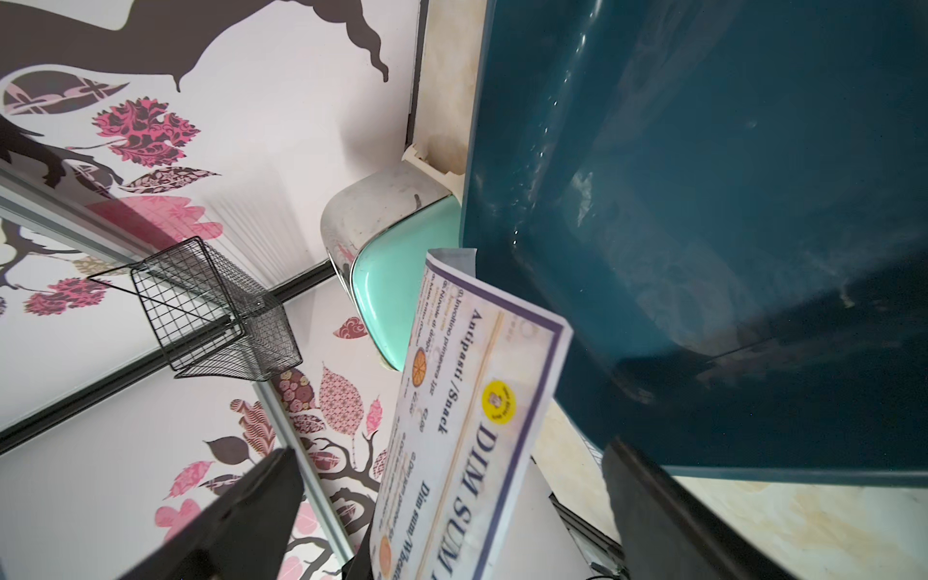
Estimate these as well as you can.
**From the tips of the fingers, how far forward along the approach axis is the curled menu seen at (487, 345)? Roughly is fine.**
3 centimeters.

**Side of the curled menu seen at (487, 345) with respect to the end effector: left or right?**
Right.

